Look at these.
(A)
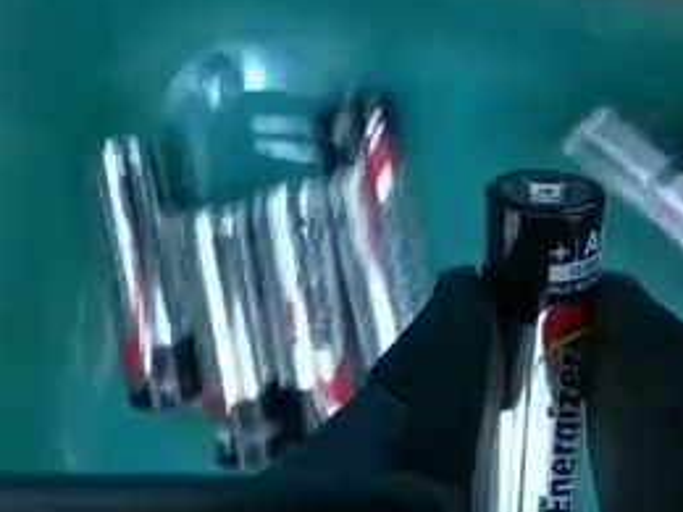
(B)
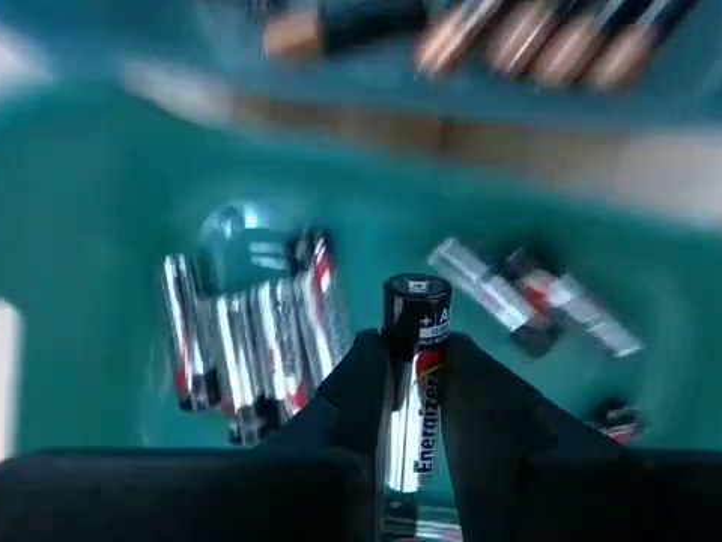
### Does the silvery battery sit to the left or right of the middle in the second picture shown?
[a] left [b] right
[a]

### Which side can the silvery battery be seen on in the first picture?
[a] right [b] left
[b]

